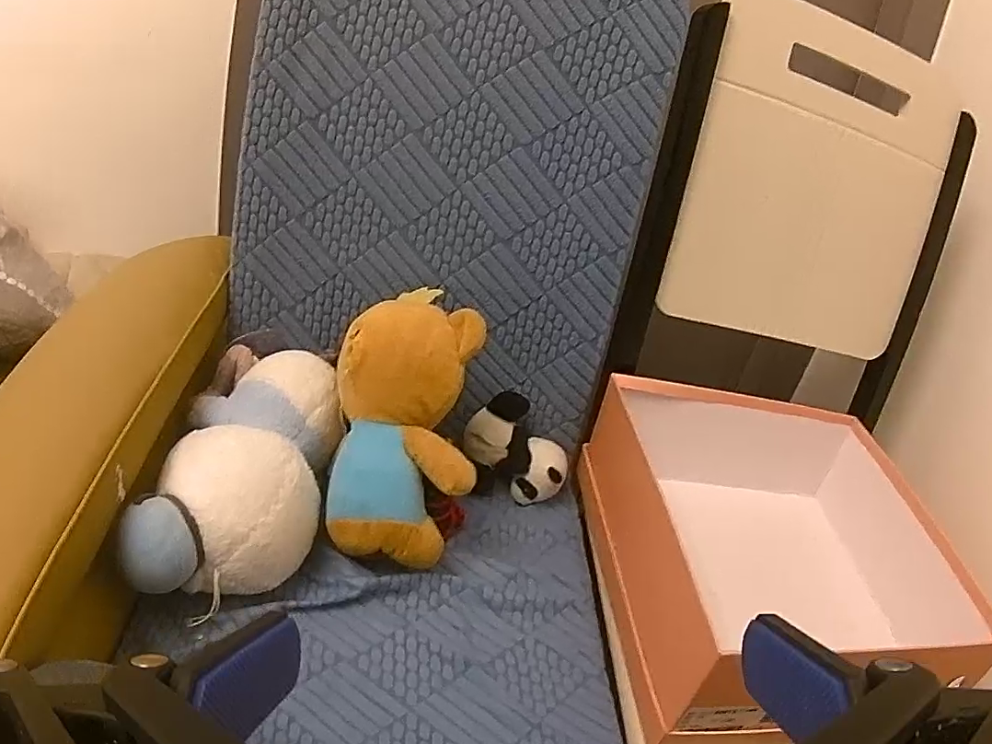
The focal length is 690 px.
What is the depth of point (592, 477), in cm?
68.9
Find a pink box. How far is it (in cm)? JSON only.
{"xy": [725, 506], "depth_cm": 75.2}
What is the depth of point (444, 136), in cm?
53.4
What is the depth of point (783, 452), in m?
0.76
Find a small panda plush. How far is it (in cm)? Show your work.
Position in the image: (501, 444)
Opposite edges: (476, 412), (540, 500)
Size in pixels = sqrt((540 - 476)^2 + (500 - 412)^2) = 109 px
Actual size: about 10.5 cm
Depth = focal length * actual size / size in pixels = 690 * 10.5 / 109 = 66.5 cm
